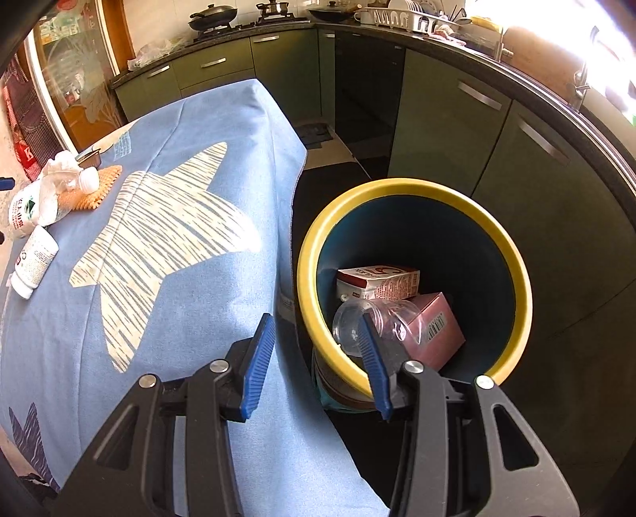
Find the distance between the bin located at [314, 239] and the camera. Roughly 208 millimeters
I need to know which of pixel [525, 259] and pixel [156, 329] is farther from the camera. Pixel [525, 259]
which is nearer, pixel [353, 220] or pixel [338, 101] Pixel [353, 220]
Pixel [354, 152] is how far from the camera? Roughly 1194 millimeters
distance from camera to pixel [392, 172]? Roughly 888 millimeters
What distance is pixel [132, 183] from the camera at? Roughly 210 millimeters
